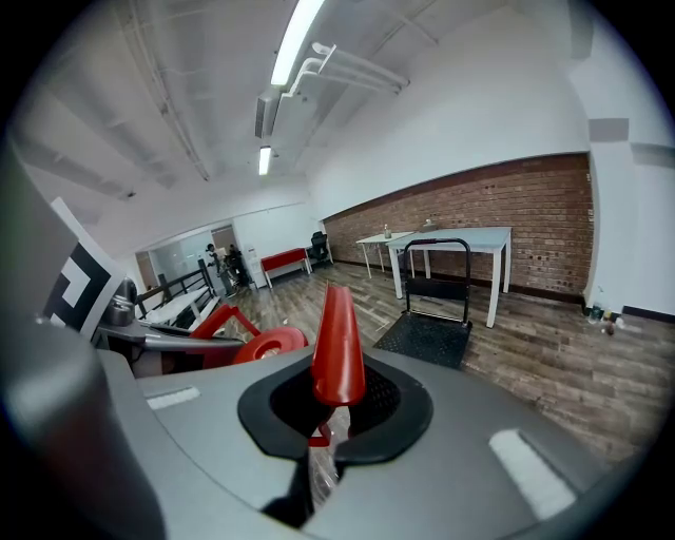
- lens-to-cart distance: 1.0 meters
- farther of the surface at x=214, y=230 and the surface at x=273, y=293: The surface at x=214, y=230
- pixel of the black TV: Black TV not found
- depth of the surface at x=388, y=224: 2.7 meters
